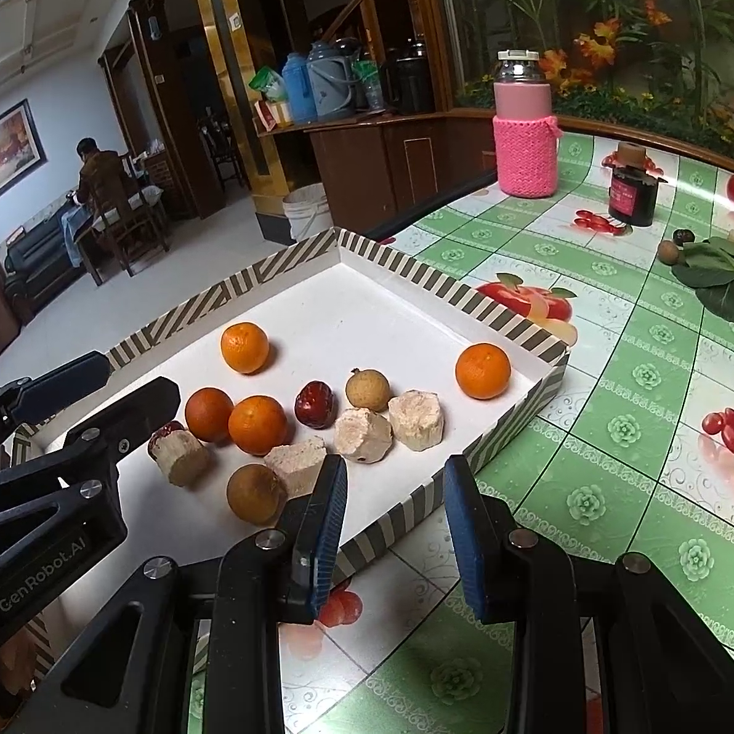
<question>Would placing the dark jar require less free space than placing the small dark red fruit @ (315, 404)?</question>
<answer>no</answer>
<question>If a waterline drawn on the image rose steadily from its bottom edge, which of the dark jar or the small dark red fruit @ (315, 404) would it reach last?</question>
<answer>the dark jar</answer>
<question>If y counts upward from the bottom of the image, does max(y of the small dark red fruit @ (315, 404), y of the dark jar) equal the y of the small dark red fruit @ (315, 404)?</question>
<answer>no</answer>
<question>In the camera view, does sliding the small dark red fruit @ (315, 404) away from the dark jar mean moving it left or right?</question>
<answer>left</answer>
<question>If the picture were rotated 270 degrees clockwise, would the small dark red fruit @ (315, 404) appear below or above the dark jar?</question>
<answer>below</answer>
<question>If a short strip of tape had to go all the way around its width, which is it less likely to reach around, the dark jar or the small dark red fruit @ (315, 404)?</question>
<answer>the dark jar</answer>
